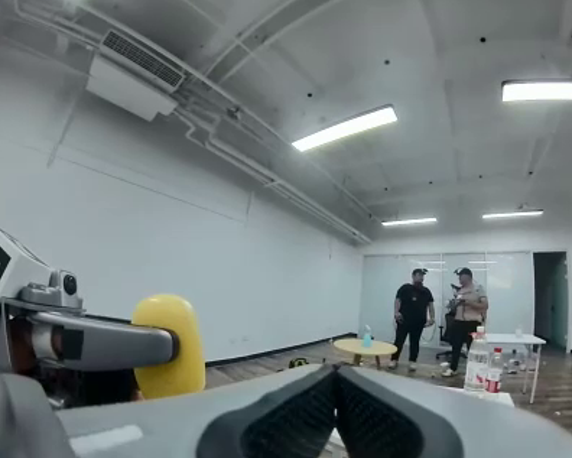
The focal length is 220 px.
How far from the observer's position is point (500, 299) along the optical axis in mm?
3098

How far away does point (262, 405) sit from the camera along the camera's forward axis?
5.9cm

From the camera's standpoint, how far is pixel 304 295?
161.26 inches

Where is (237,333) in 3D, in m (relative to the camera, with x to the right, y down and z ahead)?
(-0.758, 1.492, 3.010)

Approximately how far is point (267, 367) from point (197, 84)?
3.641 metres

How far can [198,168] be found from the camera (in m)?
3.006

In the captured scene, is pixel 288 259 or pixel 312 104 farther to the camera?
pixel 288 259

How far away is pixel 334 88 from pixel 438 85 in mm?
1278

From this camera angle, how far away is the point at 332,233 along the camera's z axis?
16.444 ft

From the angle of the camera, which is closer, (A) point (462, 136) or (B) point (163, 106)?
(B) point (163, 106)

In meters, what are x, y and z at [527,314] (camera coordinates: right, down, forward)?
(4.983, 1.664, 2.560)

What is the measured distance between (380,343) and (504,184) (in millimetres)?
4230

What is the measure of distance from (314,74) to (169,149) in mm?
1976

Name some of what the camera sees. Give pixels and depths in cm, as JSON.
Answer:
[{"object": "soap", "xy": [188, 322], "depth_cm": 15.4}]

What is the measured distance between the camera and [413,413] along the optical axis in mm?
48

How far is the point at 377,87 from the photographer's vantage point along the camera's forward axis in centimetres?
233.0

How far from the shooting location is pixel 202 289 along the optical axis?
280.3 centimetres

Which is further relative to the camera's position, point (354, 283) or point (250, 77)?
point (354, 283)
